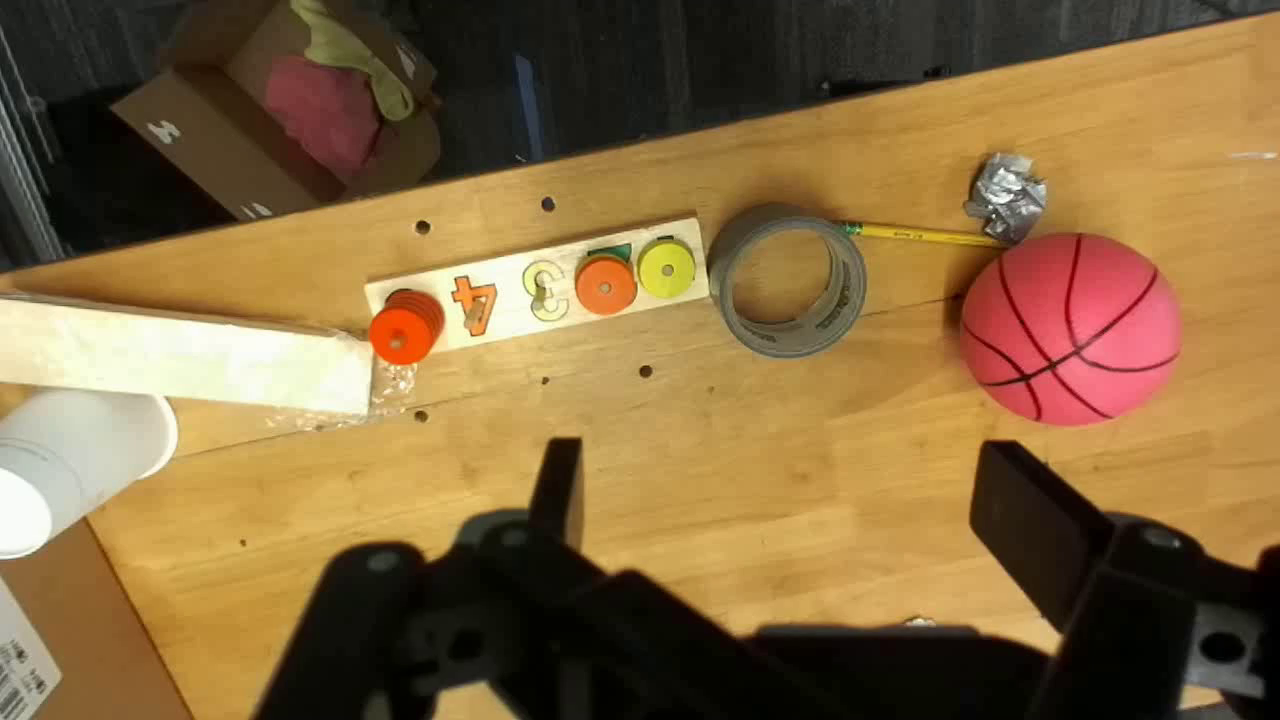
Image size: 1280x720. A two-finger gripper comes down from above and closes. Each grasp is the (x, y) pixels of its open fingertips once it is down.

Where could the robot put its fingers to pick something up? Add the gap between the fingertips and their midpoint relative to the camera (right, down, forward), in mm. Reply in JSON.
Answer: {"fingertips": [[525, 231], [553, 341]], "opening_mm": 76, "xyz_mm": [-67, -50, 474]}

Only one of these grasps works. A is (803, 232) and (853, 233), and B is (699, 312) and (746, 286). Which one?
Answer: B

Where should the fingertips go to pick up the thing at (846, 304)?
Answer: [[808, 250], [848, 214]]

